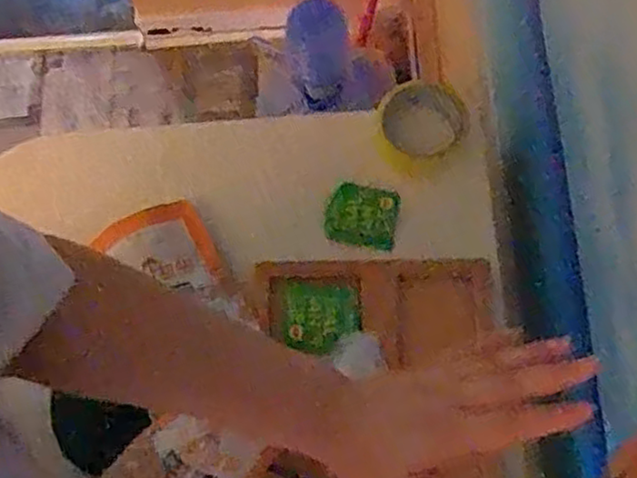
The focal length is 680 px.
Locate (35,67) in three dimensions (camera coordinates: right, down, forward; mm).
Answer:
(-583, -353, 1385)

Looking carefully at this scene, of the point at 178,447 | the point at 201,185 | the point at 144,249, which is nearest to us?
the point at 178,447

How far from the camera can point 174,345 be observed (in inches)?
25.24

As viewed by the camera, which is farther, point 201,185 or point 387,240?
point 201,185

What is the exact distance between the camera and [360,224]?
28.26 inches

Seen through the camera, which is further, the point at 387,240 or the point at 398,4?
the point at 398,4

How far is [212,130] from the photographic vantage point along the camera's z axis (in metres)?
0.77

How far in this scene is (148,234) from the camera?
669 mm

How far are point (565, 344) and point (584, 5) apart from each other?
376 millimetres

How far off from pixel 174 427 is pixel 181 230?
0.19 metres

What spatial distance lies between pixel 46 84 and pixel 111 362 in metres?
0.97

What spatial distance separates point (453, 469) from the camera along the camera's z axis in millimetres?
627

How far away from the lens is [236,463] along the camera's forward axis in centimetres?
60.5

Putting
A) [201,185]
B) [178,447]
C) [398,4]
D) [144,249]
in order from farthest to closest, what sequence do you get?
[398,4], [201,185], [144,249], [178,447]

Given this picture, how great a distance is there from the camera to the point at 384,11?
1.28 meters

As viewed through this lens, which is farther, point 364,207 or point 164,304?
point 364,207

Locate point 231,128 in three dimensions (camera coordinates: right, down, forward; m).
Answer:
(-0.101, -0.128, 0.785)

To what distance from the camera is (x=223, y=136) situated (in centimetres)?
78.8

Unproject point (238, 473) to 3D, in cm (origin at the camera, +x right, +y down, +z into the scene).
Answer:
(-7.1, 20.8, 60.4)

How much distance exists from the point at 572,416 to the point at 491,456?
0.263 feet

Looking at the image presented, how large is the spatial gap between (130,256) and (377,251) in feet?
0.83

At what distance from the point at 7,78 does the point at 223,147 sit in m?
0.82

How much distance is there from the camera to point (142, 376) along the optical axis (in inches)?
24.62
